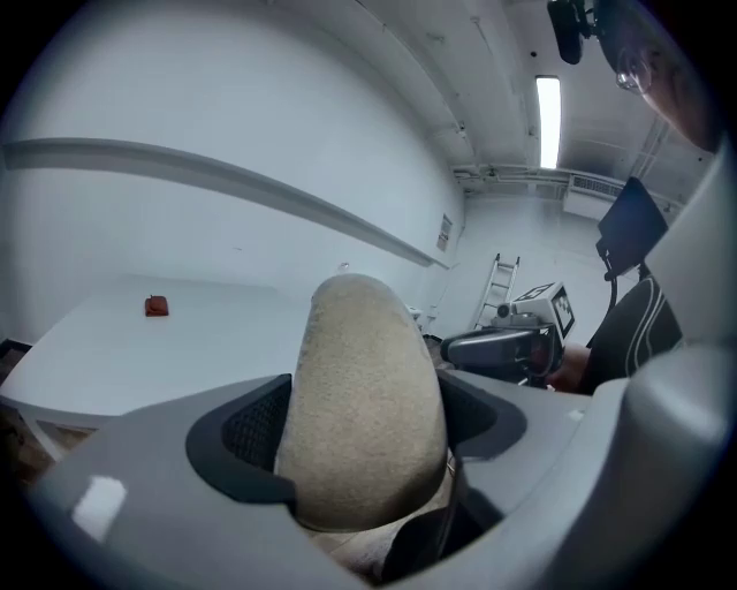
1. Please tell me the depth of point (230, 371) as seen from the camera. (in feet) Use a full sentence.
Along the camera's viewing axis, point (230, 371) is 1 foot out.
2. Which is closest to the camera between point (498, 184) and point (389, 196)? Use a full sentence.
Point (498, 184) and point (389, 196) differ in depth, and the closer of them is point (389, 196).
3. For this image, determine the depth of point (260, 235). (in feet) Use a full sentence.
In this image, the depth of point (260, 235) is roughly 4 feet.
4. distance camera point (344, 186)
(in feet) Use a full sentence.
The z-distance from the camera to point (344, 186) is 4 feet.
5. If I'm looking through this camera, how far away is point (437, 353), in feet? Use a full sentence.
As far as I can tell, point (437, 353) is 9 feet from the camera.
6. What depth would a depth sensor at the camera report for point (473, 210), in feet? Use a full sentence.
The picture puts point (473, 210) at a depth of 10 feet.
